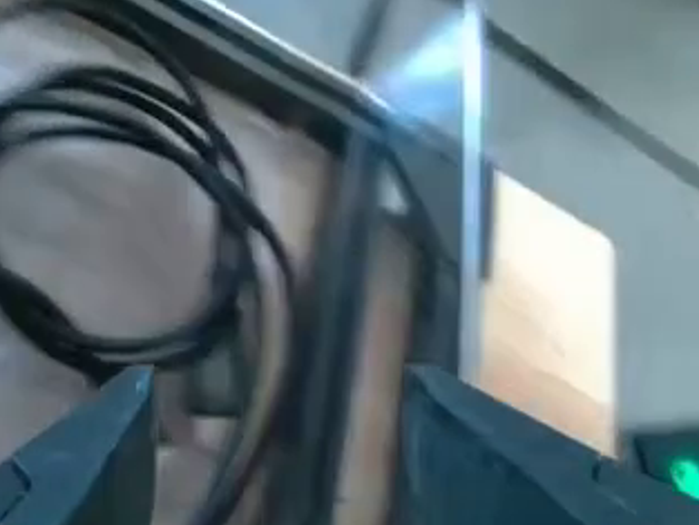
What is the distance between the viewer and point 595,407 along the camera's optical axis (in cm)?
37.3

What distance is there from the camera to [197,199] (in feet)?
0.92

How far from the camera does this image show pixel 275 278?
28.7 centimetres

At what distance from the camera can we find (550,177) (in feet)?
5.76

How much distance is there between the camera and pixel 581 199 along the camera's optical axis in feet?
5.92

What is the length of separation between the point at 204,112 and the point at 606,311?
0.791 feet

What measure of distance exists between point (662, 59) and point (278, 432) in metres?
2.32

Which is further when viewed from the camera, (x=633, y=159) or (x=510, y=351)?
(x=633, y=159)

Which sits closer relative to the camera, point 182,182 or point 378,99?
point 182,182

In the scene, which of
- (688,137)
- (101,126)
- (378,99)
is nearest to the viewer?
(101,126)

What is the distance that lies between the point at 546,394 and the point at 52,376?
228 millimetres

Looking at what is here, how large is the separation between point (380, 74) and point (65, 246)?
0.16 m

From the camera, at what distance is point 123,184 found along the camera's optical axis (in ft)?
0.86

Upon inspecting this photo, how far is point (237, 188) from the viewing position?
0.28 metres

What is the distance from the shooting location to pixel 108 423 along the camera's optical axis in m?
0.08

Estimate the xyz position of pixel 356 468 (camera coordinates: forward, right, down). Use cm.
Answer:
(28.0, 0.1, 7.8)

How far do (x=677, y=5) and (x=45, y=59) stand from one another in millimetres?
2590

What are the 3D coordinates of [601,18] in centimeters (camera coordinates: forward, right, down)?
(217.1, 68.7, -67.9)

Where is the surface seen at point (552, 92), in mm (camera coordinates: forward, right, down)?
(1884, 483, -415)

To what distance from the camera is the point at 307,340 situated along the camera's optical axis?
0.905 ft

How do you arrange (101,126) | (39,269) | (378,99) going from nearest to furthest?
1. (39,269)
2. (101,126)
3. (378,99)

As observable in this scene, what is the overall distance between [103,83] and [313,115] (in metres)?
0.10

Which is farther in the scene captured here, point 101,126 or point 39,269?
point 101,126
